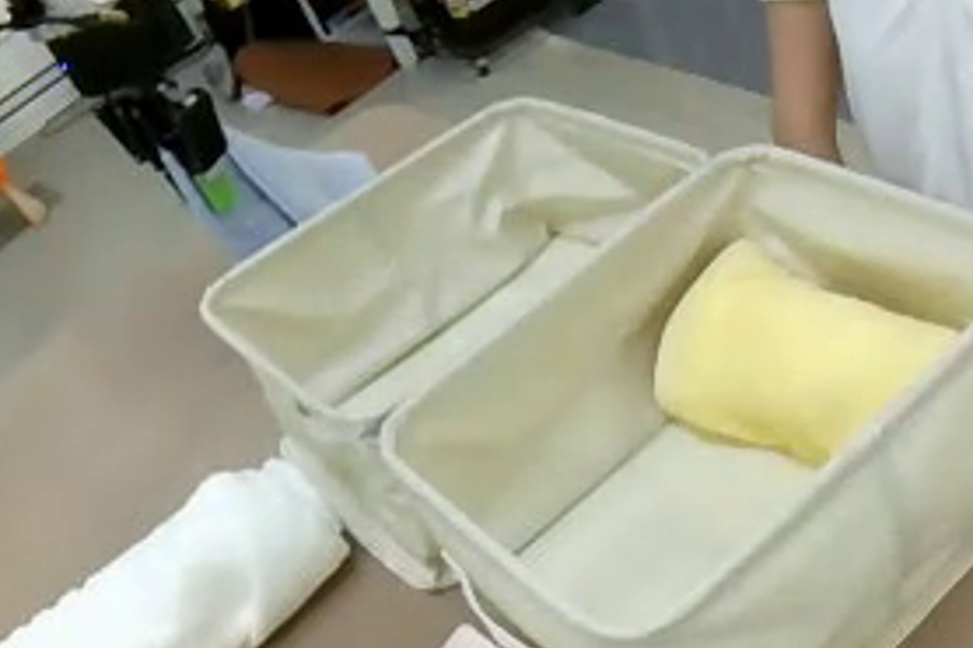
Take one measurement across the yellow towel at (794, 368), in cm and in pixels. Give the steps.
Real size ≈ 9.1 cm
Endpoints: (761, 446), (827, 291)
Apparent size = sqrt((827 - 761)^2 + (446 - 291)^2) = 168 px
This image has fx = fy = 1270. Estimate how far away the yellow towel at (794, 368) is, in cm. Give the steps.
Depth = focal length * real size / apparent size = 1270 * 9.1 / 168 = 68.8 cm
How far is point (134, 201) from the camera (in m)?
3.585
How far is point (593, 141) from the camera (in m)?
0.852
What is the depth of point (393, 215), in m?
0.866
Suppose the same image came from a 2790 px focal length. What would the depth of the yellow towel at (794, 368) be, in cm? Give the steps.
Depth = focal length * real size / apparent size = 2790 * 9.1 / 168 = 151.1 cm
